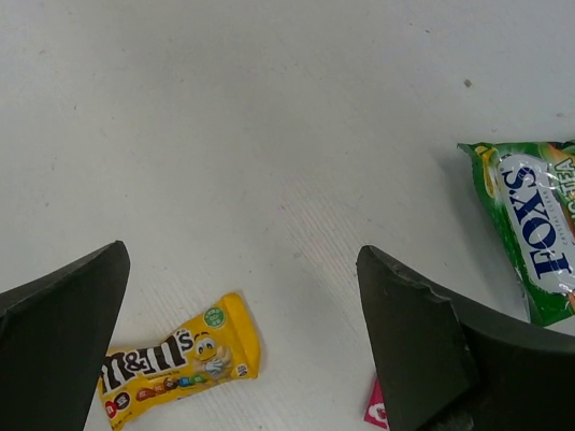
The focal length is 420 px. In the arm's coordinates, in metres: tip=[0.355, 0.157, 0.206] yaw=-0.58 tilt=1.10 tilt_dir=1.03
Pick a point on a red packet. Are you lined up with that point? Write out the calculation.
Red packet: at (374, 416)
Going straight down, the gripper lands at: (271, 278)
Gap right in the image ~ 0.075 m
Gap up in the image ~ -0.099 m
Image right, in the arm's axes = (cos(yaw), sin(yaw)) = (cos(-0.58), sin(-0.58)) = (0.836, -0.548)
Image up, in the arm's axes = (-sin(yaw), cos(yaw)) = (0.548, 0.836)
Move = gap right * image right + gap up * image up = 0.075 * (0.836, -0.548) + (-0.099) * (0.548, 0.836) = (0.008, -0.124) m
New position = tip + move = (0.355, 0.157) + (0.008, -0.124) = (0.363, 0.033) m
Length of the move = sqrt(0.008**2 + (-0.124)**2) = 0.124 m
Lined up (within 0.02 m)? 0.124 >= 0.02, so no
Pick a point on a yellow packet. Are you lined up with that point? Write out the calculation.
Yellow packet: at (214, 349)
Going straight down, the gripper lands at: (271, 278)
Gap right in the image ~ -0.041 m
Gap up in the image ~ -0.053 m
Image right, in the arm's axes = (cos(yaw), sin(yaw)) = (cos(-0.58), sin(-0.58)) = (0.836, -0.548)
Image up, in the arm's axes = (-sin(yaw), cos(yaw)) = (0.548, 0.836)
Move = gap right * image right + gap up * image up = -0.041 * (0.836, -0.548) + (-0.053) * (0.548, 0.836) = (-0.063, -0.022) m
New position = tip + move = (0.355, 0.157) + (-0.063, -0.022) = (0.292, 0.135) m
Length of the move = sqrt((-0.063)**2 + (-0.022)**2) = 0.067 m
Lined up (within 0.02 m)? 0.067 >= 0.02, so no
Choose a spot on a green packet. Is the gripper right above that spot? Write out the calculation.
Green packet: at (536, 188)
Going straight down, the gripper lands at: (271, 278)
Gap right in the image ~ 0.185 m
Gap up in the image ~ 0.058 m
Image right, in the arm's axes = (cos(yaw), sin(yaw)) = (cos(-0.58), sin(-0.58)) = (0.836, -0.548)
Image up, in the arm's axes = (-sin(yaw), cos(yaw)) = (0.548, 0.836)
Move = gap right * image right + gap up * image up = 0.185 * (0.836, -0.548) + 0.058 * (0.548, 0.836) = (0.186, -0.053) m
New position = tip + move = (0.355, 0.157) + (0.186, -0.053) = (0.541, 0.104) m
Length of the move = sqrt(0.186**2 + (-0.053)**2) = 0.193 m
Lined up (within 0.02 m)? 0.193 >= 0.02, so no
